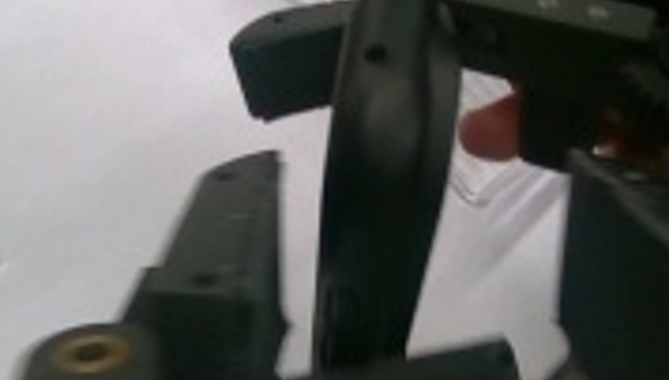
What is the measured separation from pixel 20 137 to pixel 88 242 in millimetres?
43

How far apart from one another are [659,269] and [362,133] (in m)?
0.059

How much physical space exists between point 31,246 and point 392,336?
6.25 inches

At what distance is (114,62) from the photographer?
306 mm

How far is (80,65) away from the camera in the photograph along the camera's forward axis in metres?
0.298

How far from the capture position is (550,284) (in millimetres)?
350

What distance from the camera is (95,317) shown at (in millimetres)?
259

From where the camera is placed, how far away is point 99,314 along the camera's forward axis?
26.0cm

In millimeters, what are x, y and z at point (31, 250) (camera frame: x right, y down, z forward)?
(-96, 19, 260)

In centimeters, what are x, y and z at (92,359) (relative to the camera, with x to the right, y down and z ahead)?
(-2.1, 1.5, 7.1)

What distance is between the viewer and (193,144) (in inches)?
11.99

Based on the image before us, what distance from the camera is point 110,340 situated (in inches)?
2.84

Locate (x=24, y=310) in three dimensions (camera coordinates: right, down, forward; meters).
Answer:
(-0.095, 0.037, 0.250)

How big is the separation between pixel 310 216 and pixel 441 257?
58 mm

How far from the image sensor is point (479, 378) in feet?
0.417

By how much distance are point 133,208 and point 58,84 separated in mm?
53

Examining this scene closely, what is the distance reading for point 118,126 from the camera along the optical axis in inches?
11.57
